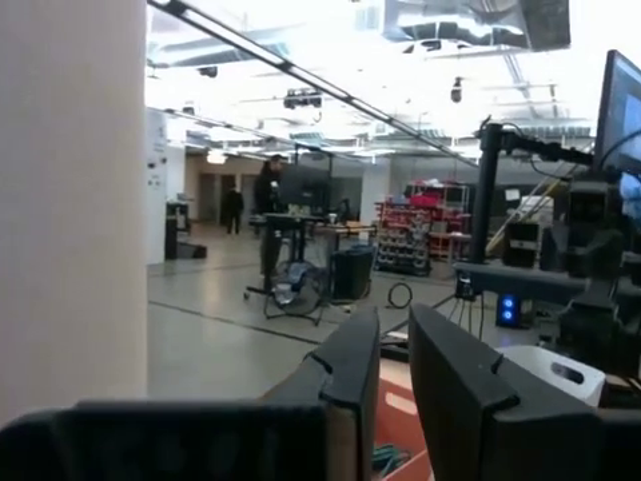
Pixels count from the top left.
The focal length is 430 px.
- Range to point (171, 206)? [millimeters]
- It's roughly 4815 millimeters from the lens.
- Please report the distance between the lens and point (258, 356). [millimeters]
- The depth is 2651 millimeters.
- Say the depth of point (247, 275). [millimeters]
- The camera is 4404 millimeters from point (247, 275).
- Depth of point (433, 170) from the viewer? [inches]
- 184.7 inches.
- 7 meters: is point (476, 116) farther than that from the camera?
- no
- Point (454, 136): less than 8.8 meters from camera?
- yes
